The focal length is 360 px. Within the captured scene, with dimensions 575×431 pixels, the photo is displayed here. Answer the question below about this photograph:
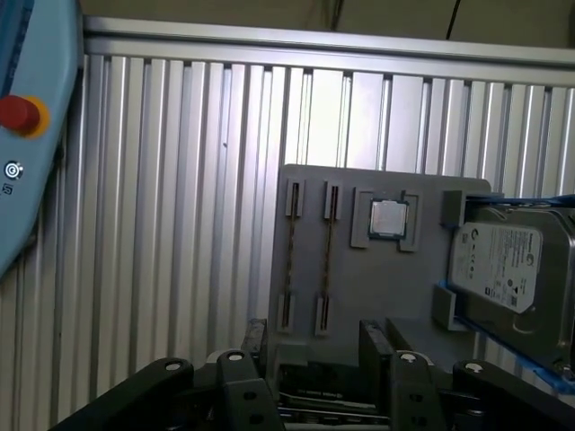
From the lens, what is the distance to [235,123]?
1.134 feet

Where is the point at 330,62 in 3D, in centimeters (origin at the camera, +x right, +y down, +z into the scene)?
(4.1, -15.2, 34.2)

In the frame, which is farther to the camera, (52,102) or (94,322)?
(94,322)

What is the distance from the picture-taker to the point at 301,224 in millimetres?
344

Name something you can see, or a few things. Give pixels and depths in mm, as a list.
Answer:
- blue teach pendant (27, 135): 308 mm
- small square processor chip (388, 218): 331 mm
- thin dark strip (290, 260): 345 mm
- grey holder (422, 297): 346 mm

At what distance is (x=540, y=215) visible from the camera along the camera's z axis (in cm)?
22.7

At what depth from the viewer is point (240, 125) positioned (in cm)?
34.6

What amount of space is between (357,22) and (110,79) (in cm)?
25.0

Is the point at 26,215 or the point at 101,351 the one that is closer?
the point at 26,215

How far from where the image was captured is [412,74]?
0.34m

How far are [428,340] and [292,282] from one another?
5.71 inches

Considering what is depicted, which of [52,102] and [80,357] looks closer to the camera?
[52,102]

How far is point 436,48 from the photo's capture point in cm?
33.9

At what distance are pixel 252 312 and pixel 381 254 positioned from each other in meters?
0.14

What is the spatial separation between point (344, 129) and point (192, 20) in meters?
0.19

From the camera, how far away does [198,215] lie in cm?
35.0

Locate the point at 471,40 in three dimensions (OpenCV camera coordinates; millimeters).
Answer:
(180, -175, 344)

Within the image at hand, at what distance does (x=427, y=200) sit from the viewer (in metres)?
0.34
